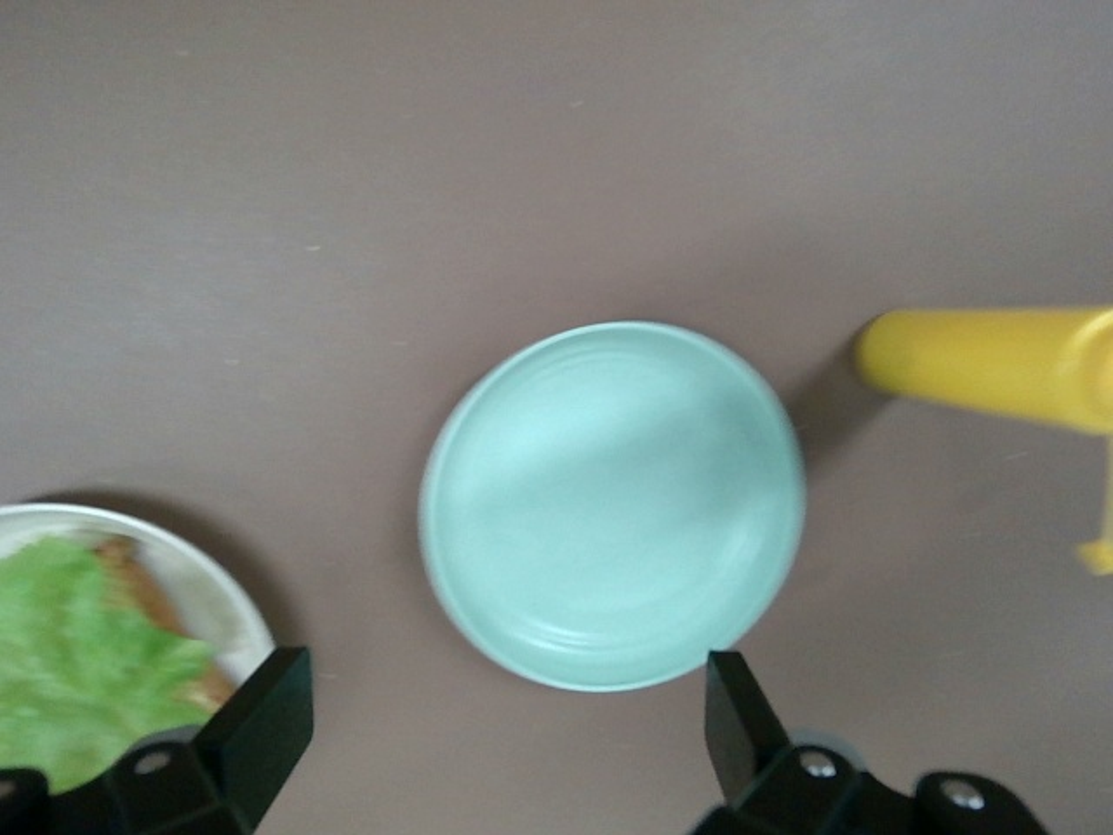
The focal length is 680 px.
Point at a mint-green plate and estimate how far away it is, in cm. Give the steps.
Position in the image: (613, 491)
Edge pixels: (421, 506), (802, 506)
Size in the image = 802 - 421 = 381 px
Physical size ≈ 20.2 cm
Depth = focal length · physical size / size in the image = 680 · 20.2 / 381 = 36.1 cm
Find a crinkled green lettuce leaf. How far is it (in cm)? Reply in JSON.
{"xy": [94, 679], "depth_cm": 31.3}
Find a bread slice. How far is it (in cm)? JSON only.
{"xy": [133, 581], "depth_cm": 32.4}
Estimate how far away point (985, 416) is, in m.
0.401
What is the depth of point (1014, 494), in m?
0.414
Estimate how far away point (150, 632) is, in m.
0.325
